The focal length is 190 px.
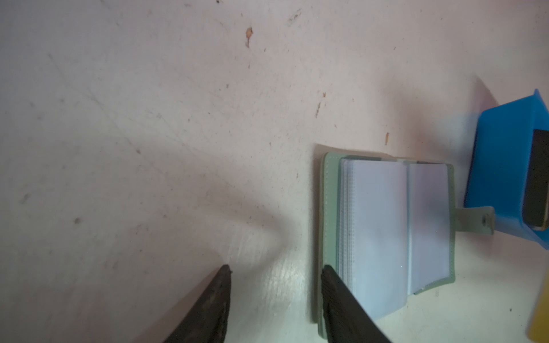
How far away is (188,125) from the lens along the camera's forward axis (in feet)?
0.299

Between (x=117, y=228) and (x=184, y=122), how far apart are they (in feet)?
0.165

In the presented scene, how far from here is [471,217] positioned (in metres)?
0.170

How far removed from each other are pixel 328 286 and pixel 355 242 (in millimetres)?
48

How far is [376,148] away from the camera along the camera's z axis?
146 millimetres

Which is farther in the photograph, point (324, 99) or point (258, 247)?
point (324, 99)

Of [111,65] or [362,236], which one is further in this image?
[362,236]

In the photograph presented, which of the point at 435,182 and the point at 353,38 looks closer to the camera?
the point at 353,38

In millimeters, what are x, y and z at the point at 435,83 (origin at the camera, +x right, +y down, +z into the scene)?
(153, -77, 184)

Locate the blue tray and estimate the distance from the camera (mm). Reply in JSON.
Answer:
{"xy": [501, 166], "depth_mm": 188}

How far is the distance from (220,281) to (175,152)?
57 millimetres

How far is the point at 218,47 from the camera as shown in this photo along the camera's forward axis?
0.098 metres

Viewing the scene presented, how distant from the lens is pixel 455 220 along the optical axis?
18.2 cm

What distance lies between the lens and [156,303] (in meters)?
0.085

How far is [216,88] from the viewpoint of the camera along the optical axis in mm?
97

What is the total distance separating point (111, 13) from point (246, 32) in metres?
0.059

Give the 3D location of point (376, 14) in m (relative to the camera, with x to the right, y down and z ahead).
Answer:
(0.078, -0.113, 0.149)

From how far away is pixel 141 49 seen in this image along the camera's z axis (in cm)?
8.4
